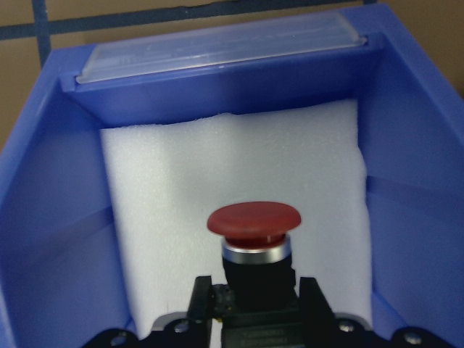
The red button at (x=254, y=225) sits 13cm from the camera.
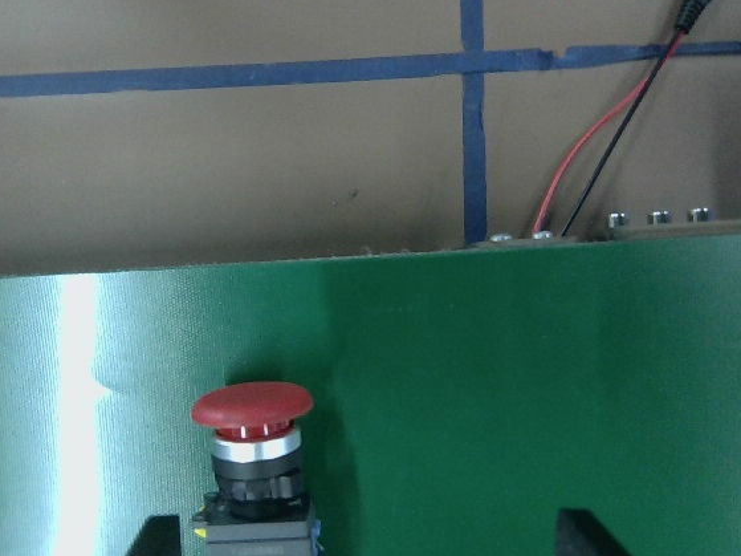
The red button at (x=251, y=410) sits 20cm from the camera.
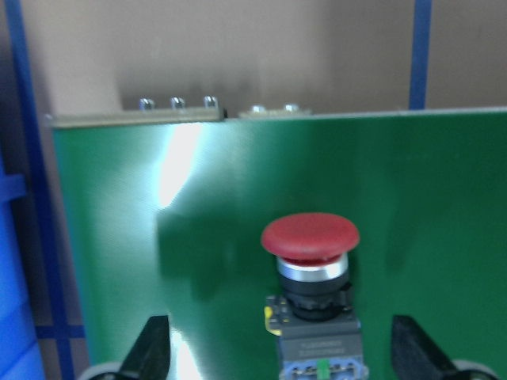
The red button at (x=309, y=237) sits 16cm from the camera.
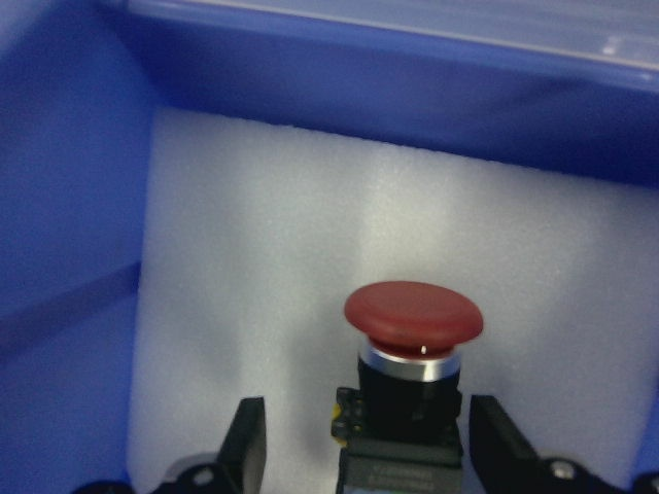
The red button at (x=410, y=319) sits 13cm from the camera.
